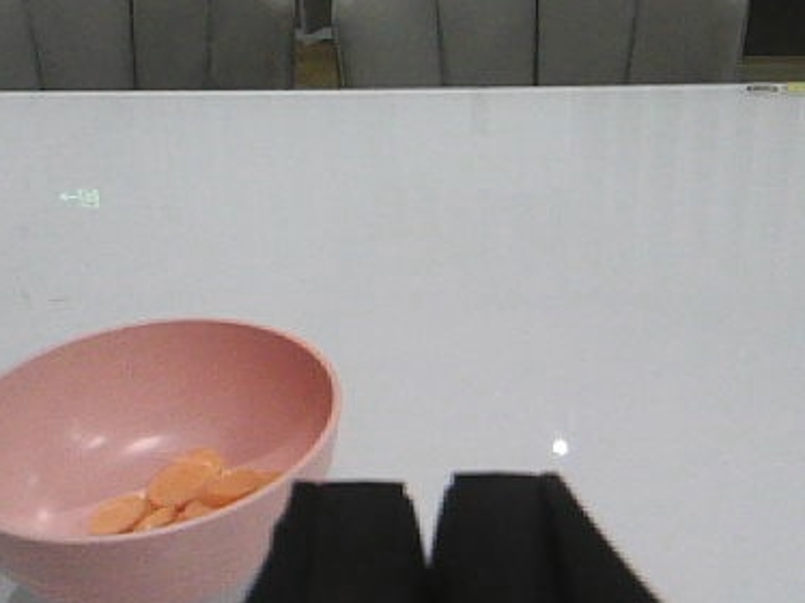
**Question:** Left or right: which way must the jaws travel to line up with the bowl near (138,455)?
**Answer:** left

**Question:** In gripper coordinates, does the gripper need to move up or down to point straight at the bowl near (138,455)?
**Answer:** down

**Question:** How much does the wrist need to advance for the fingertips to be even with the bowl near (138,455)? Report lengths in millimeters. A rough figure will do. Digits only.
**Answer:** 266

